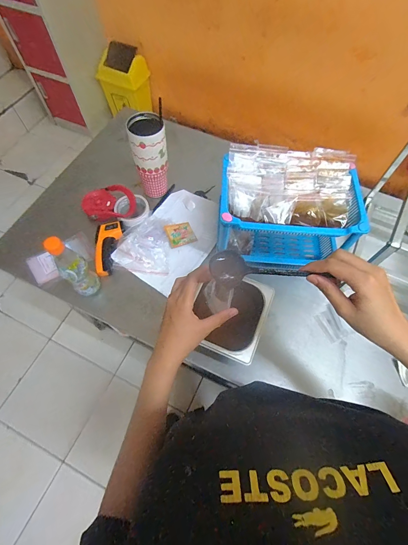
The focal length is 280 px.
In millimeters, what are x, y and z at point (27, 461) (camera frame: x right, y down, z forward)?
(-869, 929, 1358)

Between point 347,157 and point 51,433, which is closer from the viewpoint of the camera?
point 347,157

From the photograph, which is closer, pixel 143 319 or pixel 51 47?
pixel 143 319

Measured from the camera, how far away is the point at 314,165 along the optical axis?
2.118ft

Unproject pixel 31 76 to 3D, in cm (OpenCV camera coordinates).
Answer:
(-115.1, -130.8, 183.8)

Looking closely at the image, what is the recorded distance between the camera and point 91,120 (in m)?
2.008

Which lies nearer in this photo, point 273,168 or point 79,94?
point 273,168

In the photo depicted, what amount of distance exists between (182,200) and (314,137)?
1.505 m

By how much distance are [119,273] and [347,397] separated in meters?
0.610

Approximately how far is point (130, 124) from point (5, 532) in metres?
1.845

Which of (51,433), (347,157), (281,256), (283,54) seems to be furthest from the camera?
(283,54)

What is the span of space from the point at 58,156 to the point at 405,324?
2.301 meters

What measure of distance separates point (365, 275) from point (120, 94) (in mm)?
2262

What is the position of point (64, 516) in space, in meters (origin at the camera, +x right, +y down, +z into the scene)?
(-0.669, 1.163, 1.319)

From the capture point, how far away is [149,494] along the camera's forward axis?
1.023ft

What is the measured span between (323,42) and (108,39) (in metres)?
1.319

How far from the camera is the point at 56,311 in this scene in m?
1.523

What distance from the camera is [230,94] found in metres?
1.951

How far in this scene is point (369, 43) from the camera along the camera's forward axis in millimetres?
1331

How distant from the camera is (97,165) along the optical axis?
0.962m

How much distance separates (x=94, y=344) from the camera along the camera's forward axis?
1475 millimetres

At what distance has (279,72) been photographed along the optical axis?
1.710 m

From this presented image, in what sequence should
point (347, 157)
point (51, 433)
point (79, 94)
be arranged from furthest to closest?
point (79, 94) → point (51, 433) → point (347, 157)
